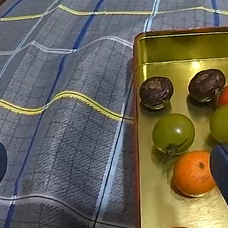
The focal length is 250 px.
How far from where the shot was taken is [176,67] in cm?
29.1

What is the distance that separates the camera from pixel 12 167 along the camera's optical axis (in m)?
0.234

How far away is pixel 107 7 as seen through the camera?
0.411 m

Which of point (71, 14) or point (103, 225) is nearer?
point (103, 225)

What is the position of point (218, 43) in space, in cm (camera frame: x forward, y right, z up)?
(27.2, 12.5, 8.0)

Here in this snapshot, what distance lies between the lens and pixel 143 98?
252mm

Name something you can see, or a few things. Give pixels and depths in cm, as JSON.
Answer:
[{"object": "plaid tablecloth", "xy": [65, 80], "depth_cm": 26.7}, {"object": "gold tin tray", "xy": [201, 45], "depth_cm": 27.6}]

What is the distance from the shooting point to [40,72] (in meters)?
0.319

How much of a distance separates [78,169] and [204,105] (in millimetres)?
143

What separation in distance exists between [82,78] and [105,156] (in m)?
0.088

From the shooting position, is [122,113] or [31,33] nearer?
[122,113]

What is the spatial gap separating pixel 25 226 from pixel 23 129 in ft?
0.407

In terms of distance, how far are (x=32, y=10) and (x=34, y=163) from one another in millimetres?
358

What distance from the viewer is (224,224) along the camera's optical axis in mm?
177

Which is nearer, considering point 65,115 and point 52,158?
point 52,158

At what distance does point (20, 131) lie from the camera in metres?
0.263

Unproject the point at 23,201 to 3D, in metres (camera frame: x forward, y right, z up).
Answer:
(0.181, -0.069, -0.071)

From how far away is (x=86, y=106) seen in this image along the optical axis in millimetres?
243
